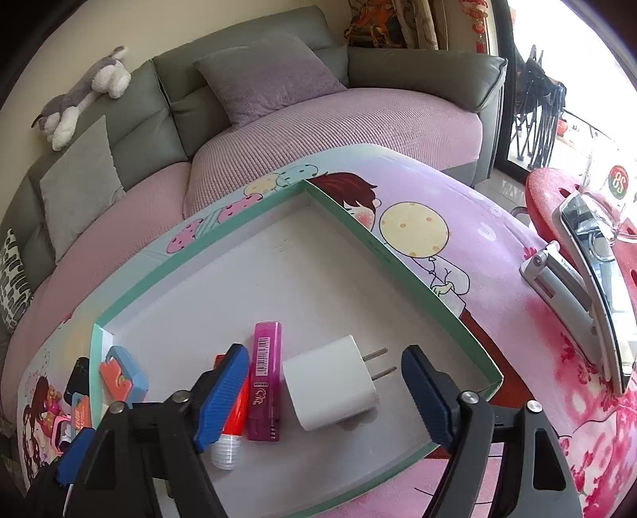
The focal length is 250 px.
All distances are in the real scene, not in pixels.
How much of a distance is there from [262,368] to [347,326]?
0.061 m

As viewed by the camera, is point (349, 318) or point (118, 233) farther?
point (118, 233)

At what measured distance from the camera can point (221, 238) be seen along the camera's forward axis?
22.0cm

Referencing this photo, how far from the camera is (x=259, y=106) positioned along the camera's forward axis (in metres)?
0.579

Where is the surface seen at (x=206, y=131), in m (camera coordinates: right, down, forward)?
(-0.407, -0.523, 0.668)

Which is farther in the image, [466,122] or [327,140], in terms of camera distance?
[466,122]

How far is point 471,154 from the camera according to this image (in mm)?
539

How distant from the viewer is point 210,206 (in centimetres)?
32.1

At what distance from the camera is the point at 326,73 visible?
61.1cm

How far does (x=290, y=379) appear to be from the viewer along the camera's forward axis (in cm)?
12.1

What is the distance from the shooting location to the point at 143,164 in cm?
61.8

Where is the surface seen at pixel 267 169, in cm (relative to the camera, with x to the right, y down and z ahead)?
(-9.4, -19.0, 38.0)

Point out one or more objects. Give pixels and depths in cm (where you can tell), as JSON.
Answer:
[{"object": "red stool", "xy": [550, 187]}, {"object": "white charger", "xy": [331, 383], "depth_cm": 11.6}, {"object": "red tube", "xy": [235, 418], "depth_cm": 12.2}, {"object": "magenta lighter", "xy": [265, 383], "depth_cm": 13.7}]

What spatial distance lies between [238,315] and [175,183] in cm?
55.9

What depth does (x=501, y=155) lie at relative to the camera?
0.933 m

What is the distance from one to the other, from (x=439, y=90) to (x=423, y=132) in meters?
0.266

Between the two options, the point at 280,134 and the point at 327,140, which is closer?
the point at 327,140

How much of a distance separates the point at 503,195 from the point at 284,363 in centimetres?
122.9
